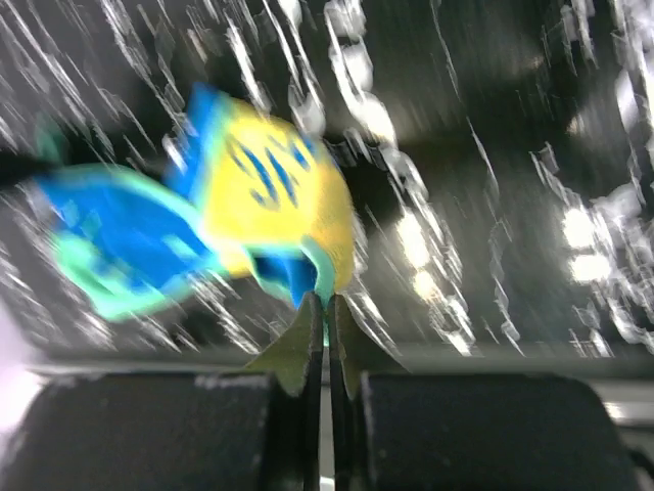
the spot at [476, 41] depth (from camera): 20 centimeters.
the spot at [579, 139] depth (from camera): 20 centimeters.
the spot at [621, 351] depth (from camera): 23 centimeters.
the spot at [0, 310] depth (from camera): 66 centimeters.
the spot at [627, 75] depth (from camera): 18 centimeters.
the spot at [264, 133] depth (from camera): 27 centimeters.
